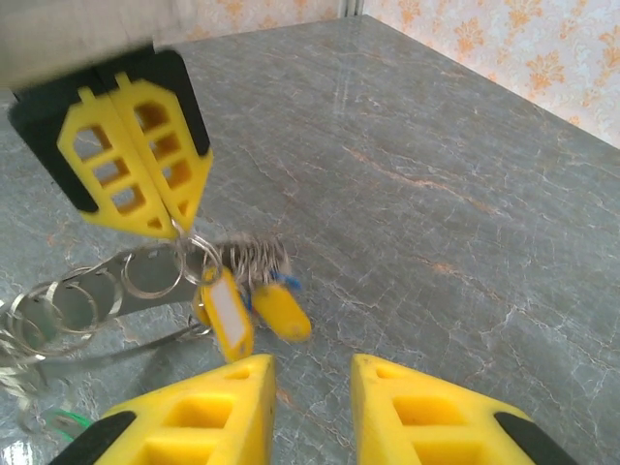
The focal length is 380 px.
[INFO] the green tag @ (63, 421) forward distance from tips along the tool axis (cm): 8
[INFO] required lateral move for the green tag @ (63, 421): left
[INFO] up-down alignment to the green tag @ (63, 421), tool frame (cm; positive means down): 13
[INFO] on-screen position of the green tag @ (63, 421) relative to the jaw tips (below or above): below
